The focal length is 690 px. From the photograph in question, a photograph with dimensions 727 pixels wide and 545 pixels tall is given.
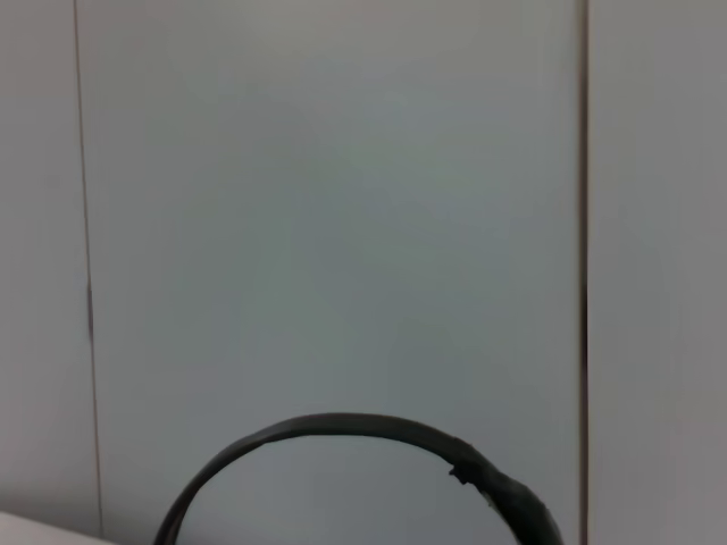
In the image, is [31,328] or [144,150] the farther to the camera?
[31,328]

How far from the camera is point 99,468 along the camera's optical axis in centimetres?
57.1

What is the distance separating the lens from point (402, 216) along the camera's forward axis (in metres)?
0.42

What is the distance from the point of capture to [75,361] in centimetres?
57.2

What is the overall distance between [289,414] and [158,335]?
0.427ft

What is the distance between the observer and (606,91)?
0.35m

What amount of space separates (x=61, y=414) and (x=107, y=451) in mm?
55

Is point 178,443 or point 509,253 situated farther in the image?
point 178,443

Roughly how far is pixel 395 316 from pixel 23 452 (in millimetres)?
391

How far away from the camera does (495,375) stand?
0.40 meters

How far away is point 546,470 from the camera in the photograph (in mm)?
387

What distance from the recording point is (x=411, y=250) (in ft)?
1.36

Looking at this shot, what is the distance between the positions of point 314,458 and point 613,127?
0.28 meters

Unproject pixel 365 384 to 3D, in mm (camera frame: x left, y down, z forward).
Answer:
(4, 71, 442)

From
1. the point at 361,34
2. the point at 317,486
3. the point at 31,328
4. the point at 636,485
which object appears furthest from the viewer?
the point at 31,328

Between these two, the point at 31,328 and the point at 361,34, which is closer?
the point at 361,34

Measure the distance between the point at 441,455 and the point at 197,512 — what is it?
216 mm

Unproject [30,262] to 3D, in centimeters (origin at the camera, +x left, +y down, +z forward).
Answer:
(28.6, -1.0, 58.3)

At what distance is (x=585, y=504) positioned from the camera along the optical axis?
14.86 inches

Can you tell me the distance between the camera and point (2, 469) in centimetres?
62.2

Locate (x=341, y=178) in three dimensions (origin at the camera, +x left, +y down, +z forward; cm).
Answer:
(1.9, -6.1, 43.6)

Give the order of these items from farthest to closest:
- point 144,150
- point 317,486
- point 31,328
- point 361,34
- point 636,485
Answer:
point 31,328, point 144,150, point 317,486, point 361,34, point 636,485

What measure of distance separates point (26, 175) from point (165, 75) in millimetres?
168
